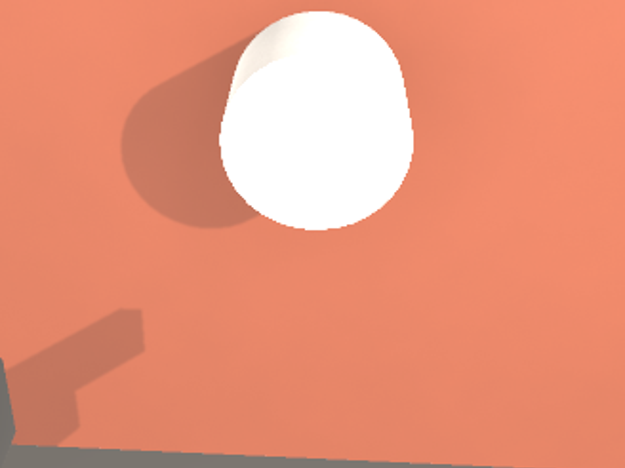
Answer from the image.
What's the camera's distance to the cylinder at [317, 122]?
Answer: Roughly 20.8 cm.
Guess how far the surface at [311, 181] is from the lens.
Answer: Roughly 21.6 cm.
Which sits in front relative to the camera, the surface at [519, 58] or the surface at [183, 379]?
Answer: The surface at [519, 58].
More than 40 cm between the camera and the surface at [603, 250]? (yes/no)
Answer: No.
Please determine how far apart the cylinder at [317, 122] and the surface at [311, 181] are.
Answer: Roughly 1.5 cm.
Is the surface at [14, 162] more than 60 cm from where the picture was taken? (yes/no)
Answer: No.
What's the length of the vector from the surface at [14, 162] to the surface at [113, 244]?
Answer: Roughly 3.6 cm.
